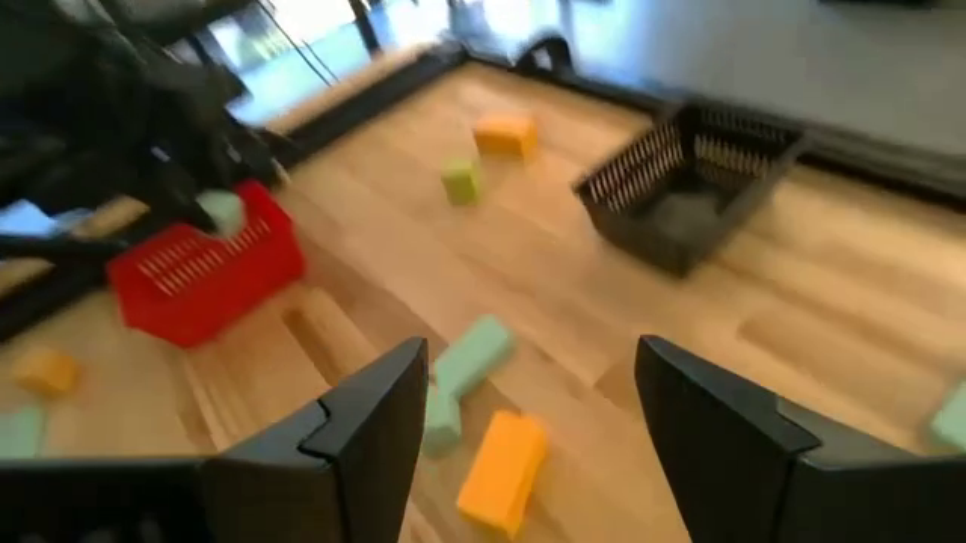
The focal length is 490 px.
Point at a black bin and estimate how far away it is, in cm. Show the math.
Position in the image: (679, 187)
Edge pixels: (616, 244), (750, 116)
Span in the image = √((750 - 616)² + (244 - 116)²) = 185 px
Actual span ≈ 15.7 cm
Depth = focal length · actual span / span in the image = 490 · 15.7 / 185 = 41.6 cm
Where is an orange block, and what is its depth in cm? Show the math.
Position in the image: (504, 133)
Edge pixels: (474, 136), (536, 136)
Span in the image = 536 - 474 = 62 px
Actual span ≈ 6.9 cm
Depth = focal length · actual span / span in the image = 490 · 6.9 / 62 = 54.5 cm
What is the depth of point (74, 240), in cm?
50.9
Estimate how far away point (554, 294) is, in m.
0.39
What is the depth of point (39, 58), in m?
0.28
